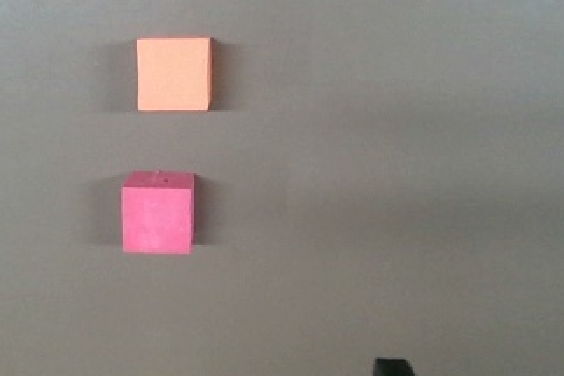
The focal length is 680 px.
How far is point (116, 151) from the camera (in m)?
0.642
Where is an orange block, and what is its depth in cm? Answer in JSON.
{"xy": [172, 63], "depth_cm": 56.6}
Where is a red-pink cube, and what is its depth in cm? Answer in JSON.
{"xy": [158, 198], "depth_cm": 58.9}
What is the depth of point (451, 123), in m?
0.631
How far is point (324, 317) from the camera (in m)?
0.665
